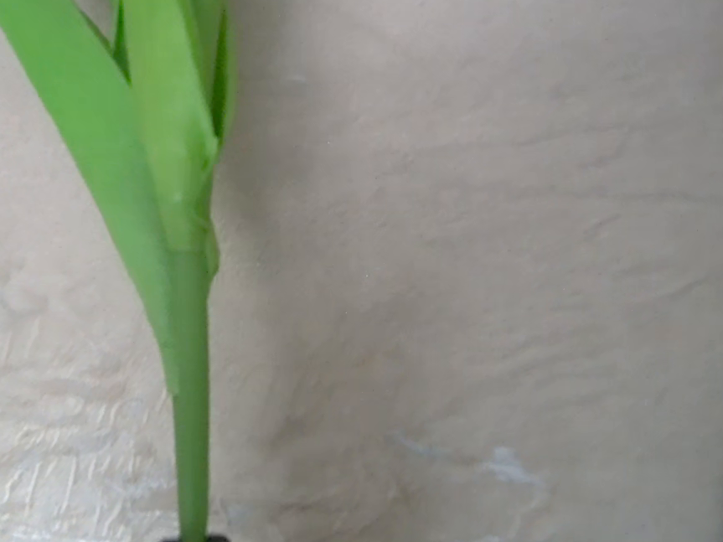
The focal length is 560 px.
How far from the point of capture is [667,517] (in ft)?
0.41

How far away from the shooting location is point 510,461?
12.4cm

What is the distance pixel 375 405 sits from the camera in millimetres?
123

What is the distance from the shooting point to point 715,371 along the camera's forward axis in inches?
5.01

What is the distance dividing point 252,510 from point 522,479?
5.3 centimetres

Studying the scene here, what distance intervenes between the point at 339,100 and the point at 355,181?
0.66 inches

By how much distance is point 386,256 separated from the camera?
0.12 meters

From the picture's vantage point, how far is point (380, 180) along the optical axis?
0.12 metres

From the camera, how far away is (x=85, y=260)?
0.12 meters

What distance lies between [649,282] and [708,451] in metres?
0.03

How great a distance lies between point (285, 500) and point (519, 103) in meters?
0.09

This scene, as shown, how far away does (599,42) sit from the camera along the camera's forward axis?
128 mm

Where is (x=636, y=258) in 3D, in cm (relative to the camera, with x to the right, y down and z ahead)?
(4.8, -0.2, 12.7)

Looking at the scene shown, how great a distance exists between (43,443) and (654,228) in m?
0.13

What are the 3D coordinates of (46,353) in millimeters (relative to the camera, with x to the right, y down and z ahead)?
(-72, 18, 117)

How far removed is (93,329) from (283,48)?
7.3 cm

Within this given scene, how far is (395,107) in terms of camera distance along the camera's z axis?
0.12 meters

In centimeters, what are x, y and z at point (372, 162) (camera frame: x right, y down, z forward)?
(0.1, -2.1, 12.4)
